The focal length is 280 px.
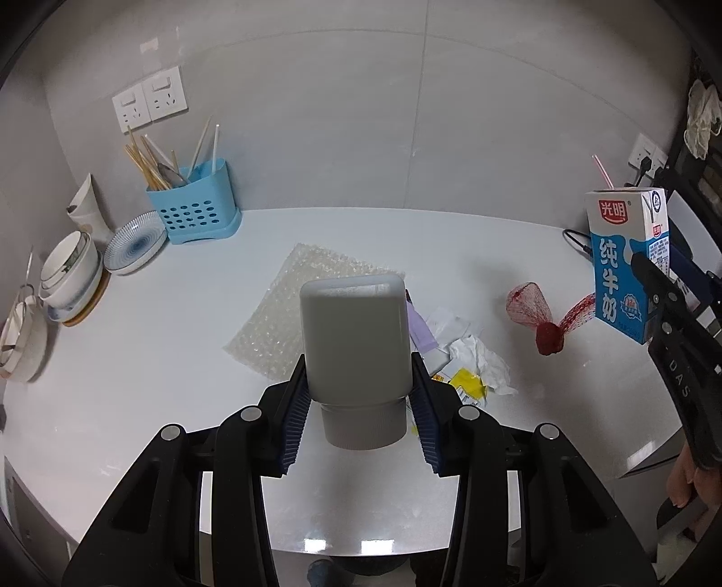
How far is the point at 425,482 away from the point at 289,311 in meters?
0.279

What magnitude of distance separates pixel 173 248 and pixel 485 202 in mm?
629

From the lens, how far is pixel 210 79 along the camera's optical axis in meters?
0.291

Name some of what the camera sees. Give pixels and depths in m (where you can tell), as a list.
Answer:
- blue utensil holder (193, 208): 0.406 m
- yellow packet (469, 384): 0.296 m
- striped plate (133, 241): 0.460 m
- bubble wrap sheet (294, 316)
- white plastic bottle (356, 343): 0.097 m
- white table (135, 384): 0.294 m

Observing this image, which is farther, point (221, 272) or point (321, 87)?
point (221, 272)

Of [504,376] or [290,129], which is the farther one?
[290,129]

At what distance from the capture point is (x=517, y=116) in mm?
339

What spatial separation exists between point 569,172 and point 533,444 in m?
0.593

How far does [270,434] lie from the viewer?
0.071 meters

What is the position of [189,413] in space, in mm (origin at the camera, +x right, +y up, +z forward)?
(-213, -147, 281)

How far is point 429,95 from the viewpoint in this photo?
1.102 ft

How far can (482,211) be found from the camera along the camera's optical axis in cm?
51.3

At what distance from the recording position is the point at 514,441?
6.7cm

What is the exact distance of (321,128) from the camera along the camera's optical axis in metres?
0.386

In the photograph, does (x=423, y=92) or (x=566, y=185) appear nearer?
(x=423, y=92)

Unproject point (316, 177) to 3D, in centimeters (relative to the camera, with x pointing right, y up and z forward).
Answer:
(-7.6, 21.3, 46.3)

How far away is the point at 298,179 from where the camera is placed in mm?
465

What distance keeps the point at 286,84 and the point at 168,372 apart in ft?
1.486
